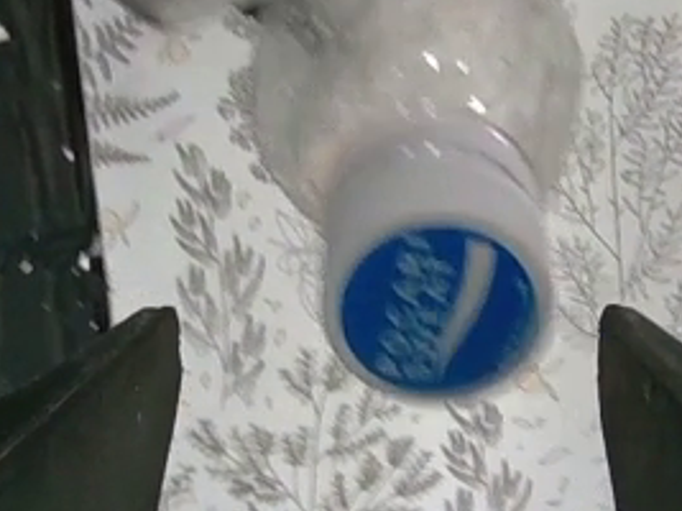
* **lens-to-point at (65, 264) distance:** 41.2 cm.
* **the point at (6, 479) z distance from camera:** 8.7 cm.
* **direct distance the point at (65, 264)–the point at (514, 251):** 32.1 cm.
